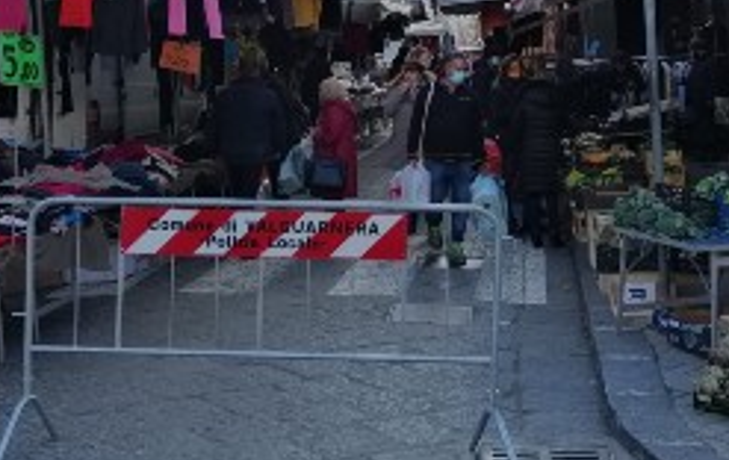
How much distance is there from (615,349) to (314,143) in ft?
17.7

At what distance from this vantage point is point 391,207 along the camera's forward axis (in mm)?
5507

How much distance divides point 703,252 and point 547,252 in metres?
4.22

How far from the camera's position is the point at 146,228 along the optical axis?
5.89m

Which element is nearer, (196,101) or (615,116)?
(615,116)

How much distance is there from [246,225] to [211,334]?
2.68 metres

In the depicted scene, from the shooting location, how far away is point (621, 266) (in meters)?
8.20

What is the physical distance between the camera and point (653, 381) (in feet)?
22.3

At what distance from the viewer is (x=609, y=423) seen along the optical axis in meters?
6.32

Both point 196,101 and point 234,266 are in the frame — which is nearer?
point 234,266

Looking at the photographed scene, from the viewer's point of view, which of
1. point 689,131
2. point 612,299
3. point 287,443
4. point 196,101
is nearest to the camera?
point 287,443

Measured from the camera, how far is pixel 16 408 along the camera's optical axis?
6.19 metres

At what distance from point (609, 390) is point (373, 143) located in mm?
18958

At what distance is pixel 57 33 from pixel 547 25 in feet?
33.3

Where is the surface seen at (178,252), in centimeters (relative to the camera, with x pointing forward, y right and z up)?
(578, -84, -10)

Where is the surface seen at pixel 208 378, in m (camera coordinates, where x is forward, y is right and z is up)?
(7.24, -0.88, -0.84)

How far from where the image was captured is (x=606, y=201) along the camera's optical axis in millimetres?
10288

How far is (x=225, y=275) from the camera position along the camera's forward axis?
10123 millimetres

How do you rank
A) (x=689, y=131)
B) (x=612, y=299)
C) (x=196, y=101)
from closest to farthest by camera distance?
(x=612, y=299) < (x=689, y=131) < (x=196, y=101)

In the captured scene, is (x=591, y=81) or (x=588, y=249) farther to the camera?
(x=591, y=81)

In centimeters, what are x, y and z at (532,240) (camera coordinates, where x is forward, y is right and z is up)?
(1210, 163, -10)

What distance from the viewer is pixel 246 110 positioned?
1093cm

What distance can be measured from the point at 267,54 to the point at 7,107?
9.40ft
